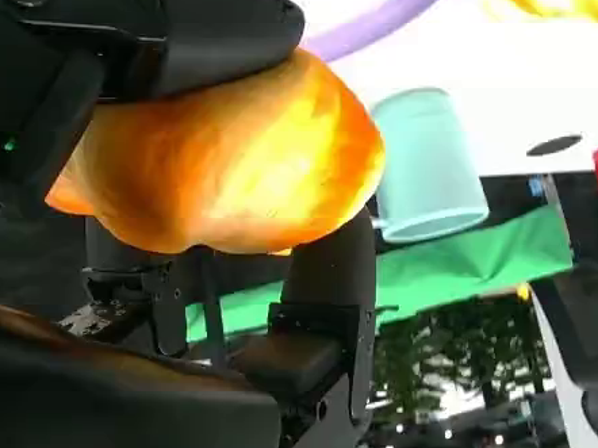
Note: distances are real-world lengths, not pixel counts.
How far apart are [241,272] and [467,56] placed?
20.38 inches

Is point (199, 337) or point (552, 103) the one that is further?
point (199, 337)

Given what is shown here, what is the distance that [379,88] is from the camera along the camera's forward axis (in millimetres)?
384

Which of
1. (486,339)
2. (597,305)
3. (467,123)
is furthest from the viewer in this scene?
(486,339)

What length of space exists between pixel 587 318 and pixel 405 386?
3.328 metres

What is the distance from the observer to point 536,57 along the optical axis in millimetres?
378

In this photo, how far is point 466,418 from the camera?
15.271 ft

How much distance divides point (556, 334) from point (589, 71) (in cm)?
98.6

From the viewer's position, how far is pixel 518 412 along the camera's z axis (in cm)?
439.2

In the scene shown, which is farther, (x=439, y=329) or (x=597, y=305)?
(x=439, y=329)

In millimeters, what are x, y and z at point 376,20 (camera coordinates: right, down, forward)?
(38, -100, 270)

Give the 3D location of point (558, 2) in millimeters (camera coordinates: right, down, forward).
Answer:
(118, -101, 251)

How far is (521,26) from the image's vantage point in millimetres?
332

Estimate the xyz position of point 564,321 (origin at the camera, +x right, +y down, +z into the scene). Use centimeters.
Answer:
(61.5, 22.7, 122.0)

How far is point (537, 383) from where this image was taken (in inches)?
159.54

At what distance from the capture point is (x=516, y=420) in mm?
4405

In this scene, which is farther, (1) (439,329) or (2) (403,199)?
(1) (439,329)

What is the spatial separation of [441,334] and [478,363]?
35.7 cm

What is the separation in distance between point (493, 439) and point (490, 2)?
4.965 m

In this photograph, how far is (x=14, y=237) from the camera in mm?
640

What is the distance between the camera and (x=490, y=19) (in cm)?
31.9

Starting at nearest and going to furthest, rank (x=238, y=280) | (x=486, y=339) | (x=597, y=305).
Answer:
(x=238, y=280) < (x=597, y=305) < (x=486, y=339)

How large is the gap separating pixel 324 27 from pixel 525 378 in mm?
4388
